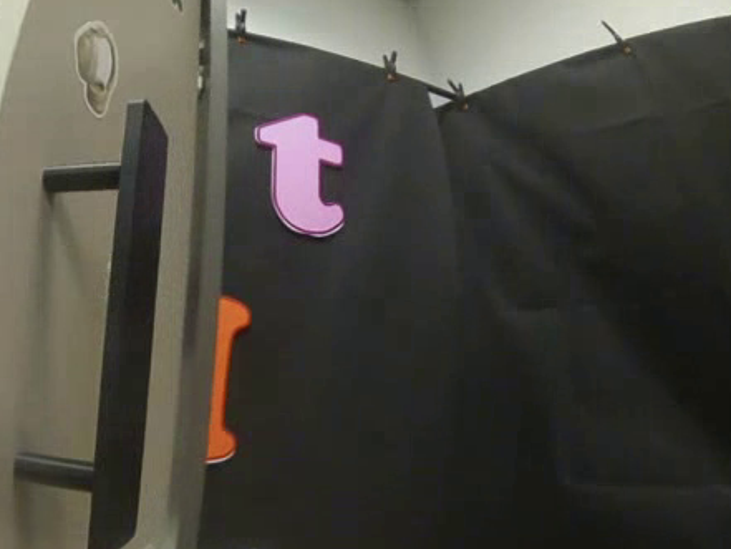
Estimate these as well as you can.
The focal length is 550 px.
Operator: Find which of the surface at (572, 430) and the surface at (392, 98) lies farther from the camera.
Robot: The surface at (392, 98).
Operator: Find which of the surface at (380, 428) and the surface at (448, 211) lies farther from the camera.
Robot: The surface at (448, 211).
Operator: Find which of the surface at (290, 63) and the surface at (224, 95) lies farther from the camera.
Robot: The surface at (290, 63).
